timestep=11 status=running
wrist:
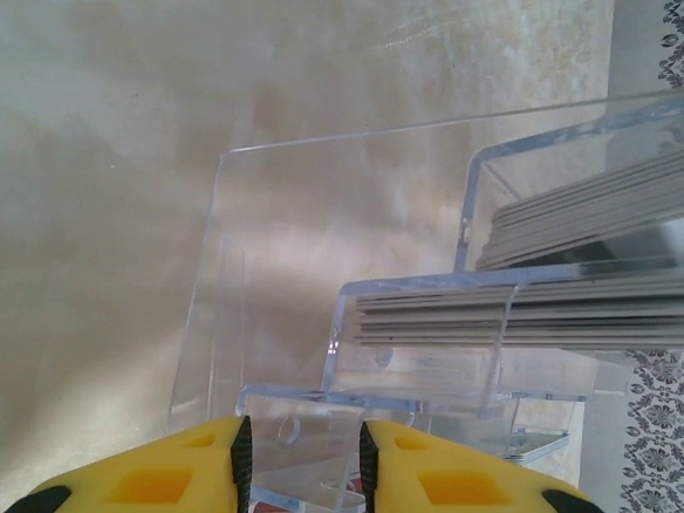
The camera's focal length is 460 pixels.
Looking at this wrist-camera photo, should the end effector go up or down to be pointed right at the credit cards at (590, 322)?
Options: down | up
up

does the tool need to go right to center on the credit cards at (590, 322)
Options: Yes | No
Yes

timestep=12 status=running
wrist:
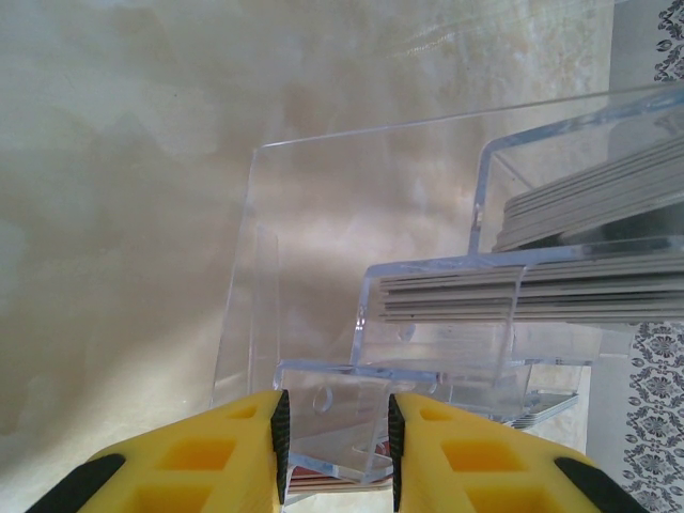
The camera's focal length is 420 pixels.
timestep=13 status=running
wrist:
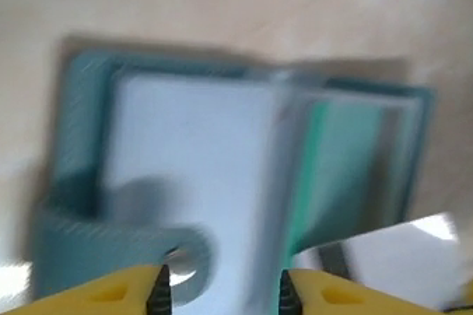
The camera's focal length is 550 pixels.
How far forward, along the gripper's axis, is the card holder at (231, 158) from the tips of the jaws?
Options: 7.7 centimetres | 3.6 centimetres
7.7 centimetres

